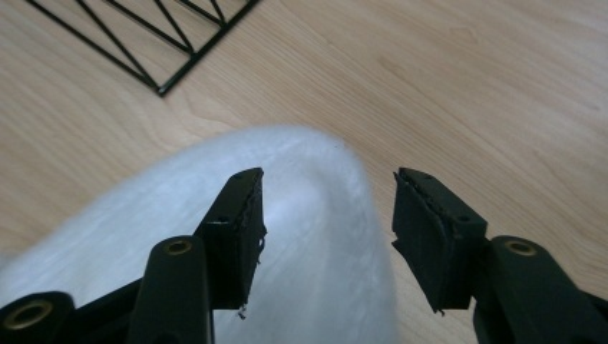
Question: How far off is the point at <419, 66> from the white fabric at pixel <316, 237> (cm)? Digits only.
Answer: 13.6

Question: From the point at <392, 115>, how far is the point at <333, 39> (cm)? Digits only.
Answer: 6.8

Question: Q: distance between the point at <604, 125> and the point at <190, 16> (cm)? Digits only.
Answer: 28.9

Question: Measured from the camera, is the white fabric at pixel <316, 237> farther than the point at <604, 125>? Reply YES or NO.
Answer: NO.

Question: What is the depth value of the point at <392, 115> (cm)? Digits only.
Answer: 20.0

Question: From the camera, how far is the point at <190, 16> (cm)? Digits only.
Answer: 21.4

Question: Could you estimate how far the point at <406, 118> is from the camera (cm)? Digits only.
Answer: 20.0

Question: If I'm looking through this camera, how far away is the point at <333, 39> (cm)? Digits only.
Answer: 21.5

